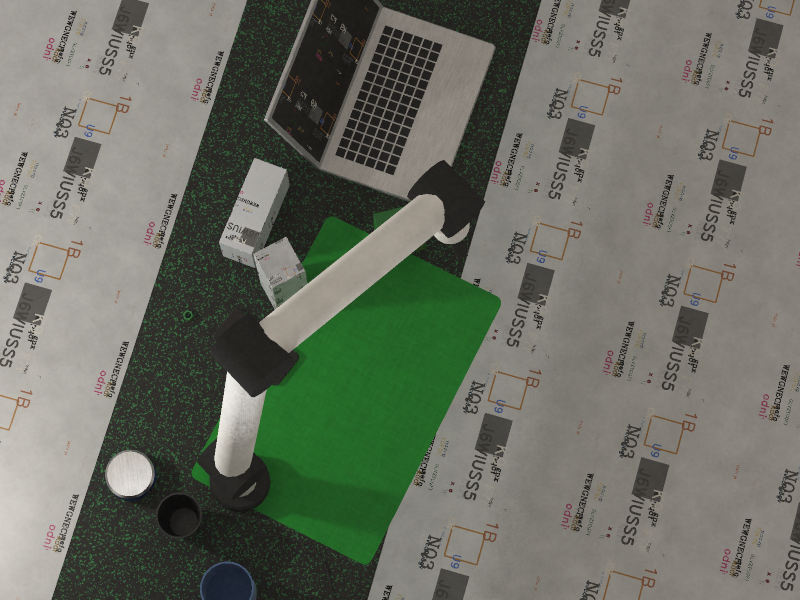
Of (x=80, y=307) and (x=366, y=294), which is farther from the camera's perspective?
(x=80, y=307)

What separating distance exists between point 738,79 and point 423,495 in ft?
3.723

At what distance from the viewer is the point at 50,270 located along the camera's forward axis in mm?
4359

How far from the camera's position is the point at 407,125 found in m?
3.713

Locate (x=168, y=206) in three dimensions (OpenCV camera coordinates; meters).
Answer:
(-0.493, -0.199, 4.393)

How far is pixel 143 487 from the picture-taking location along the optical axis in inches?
139.12

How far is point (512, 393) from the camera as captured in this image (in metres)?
4.300

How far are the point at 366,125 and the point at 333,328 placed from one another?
0.376m

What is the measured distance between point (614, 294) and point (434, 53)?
0.841 m

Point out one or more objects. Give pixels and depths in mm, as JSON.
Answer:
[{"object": "box", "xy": [280, 271], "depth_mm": 3447}]

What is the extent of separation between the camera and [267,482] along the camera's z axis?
3.537 m

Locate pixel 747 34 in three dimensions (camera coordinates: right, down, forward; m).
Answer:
(0.756, -0.577, 4.490)

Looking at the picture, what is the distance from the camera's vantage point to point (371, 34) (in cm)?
375.3

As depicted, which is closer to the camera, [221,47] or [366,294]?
[366,294]

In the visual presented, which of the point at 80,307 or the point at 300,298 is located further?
the point at 80,307

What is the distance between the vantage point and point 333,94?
3.683m

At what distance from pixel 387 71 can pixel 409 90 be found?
54 millimetres

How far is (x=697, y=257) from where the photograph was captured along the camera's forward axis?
4.371 m
